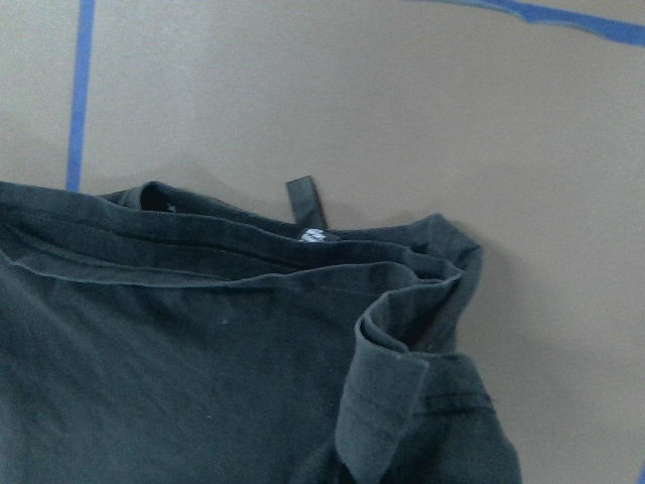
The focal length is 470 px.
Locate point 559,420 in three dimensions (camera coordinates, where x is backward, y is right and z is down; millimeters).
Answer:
(-285, 144, 110)

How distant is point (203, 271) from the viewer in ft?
0.962

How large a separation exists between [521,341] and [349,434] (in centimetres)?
14.3

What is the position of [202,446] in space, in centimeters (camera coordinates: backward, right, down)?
(-29.8, -7.8, 13.1)

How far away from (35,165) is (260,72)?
0.554 ft

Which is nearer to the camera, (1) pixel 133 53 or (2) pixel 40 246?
(1) pixel 133 53

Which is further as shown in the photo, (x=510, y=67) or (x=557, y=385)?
(x=557, y=385)

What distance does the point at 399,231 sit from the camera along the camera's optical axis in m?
0.270

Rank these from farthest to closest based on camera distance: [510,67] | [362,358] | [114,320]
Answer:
[114,320] > [510,67] > [362,358]

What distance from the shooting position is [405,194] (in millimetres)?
274

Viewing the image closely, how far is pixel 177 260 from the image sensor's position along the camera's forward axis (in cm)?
29.6

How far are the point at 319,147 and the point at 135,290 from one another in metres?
0.148

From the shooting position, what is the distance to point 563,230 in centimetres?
26.3

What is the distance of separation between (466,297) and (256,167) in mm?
145

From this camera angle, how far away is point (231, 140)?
0.941 ft

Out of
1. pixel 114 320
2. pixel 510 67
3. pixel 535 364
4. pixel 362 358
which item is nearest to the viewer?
pixel 362 358

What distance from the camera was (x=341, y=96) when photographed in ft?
0.887

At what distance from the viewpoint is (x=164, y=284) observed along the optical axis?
29.4 centimetres

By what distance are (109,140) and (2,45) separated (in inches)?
3.73

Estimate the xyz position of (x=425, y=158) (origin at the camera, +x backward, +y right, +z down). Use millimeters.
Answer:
(-269, 59, -47)

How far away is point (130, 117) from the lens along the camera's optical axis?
0.296m
